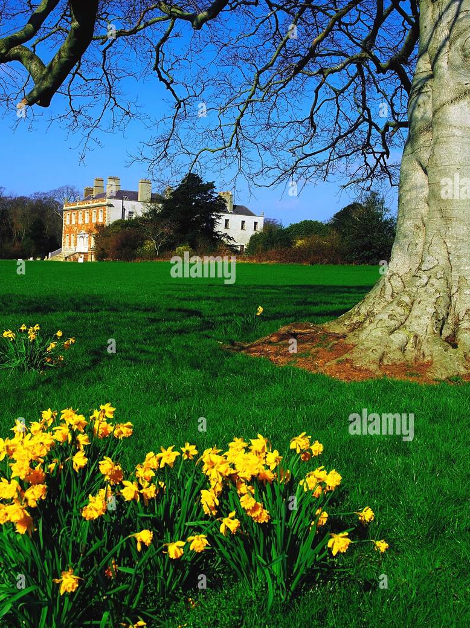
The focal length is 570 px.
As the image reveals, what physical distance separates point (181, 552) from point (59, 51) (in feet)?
20.4

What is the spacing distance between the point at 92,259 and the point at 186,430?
64.8 metres

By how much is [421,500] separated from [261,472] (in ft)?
4.66

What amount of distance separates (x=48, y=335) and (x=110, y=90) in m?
4.68

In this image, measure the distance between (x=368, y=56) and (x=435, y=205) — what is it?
5038mm

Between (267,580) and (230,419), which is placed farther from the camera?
(230,419)

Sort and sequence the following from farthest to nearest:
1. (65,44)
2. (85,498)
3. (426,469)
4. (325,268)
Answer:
(325,268) → (65,44) → (426,469) → (85,498)

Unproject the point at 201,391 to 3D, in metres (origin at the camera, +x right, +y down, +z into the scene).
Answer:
(-0.35, 0.79, 5.92)

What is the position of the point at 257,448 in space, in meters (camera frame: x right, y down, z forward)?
(0.11, 0.67, 2.89)

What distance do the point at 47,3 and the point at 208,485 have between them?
5572 millimetres

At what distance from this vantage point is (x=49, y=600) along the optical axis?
7.48ft

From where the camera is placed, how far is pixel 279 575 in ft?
8.41

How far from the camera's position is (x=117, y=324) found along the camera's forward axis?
33.0 feet

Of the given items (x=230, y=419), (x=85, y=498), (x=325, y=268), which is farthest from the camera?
(x=325, y=268)

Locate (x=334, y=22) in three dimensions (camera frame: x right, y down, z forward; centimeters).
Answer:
(172, -506, 993)

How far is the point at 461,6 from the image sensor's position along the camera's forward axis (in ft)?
22.2

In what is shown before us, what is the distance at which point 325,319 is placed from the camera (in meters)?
10.7

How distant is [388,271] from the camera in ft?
24.1

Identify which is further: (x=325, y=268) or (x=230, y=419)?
(x=325, y=268)

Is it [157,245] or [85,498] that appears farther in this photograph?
[157,245]

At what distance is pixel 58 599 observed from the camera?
2277 millimetres

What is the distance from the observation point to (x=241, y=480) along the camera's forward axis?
2759 mm

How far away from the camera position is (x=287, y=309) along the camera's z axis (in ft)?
41.1
